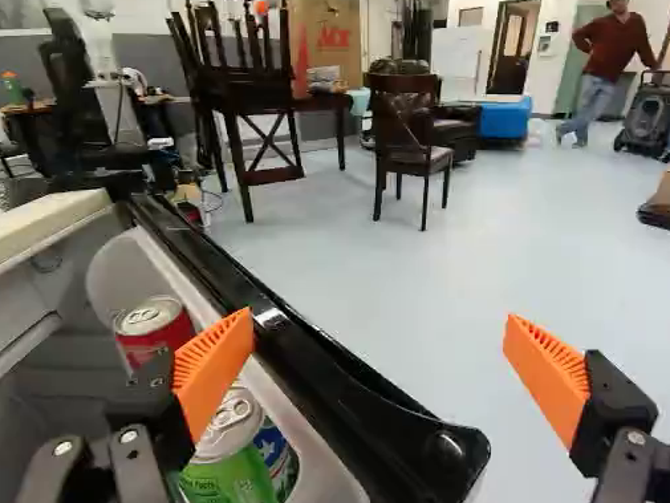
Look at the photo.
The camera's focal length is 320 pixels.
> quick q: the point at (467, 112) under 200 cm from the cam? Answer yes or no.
no
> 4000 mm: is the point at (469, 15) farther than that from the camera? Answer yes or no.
yes
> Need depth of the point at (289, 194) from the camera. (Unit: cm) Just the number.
273.9
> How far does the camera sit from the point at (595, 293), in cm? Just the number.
134.3
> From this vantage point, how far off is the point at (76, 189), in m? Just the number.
0.399
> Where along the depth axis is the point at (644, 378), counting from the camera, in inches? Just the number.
37.4
